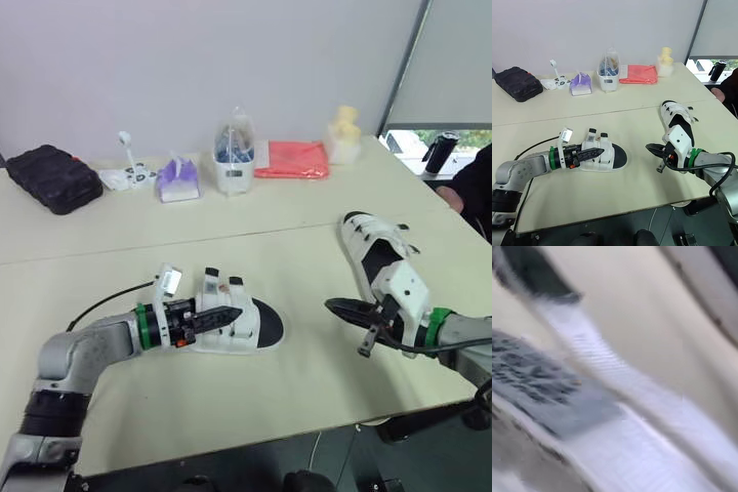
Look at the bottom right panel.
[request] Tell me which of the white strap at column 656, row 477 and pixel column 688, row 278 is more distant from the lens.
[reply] pixel column 688, row 278
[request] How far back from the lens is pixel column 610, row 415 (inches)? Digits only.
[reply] 3
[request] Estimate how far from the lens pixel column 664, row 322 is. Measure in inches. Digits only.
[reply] 11
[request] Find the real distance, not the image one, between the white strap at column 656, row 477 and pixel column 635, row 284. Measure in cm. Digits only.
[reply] 22
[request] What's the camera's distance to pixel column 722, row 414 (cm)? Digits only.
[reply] 26
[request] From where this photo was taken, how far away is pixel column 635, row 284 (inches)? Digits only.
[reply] 11
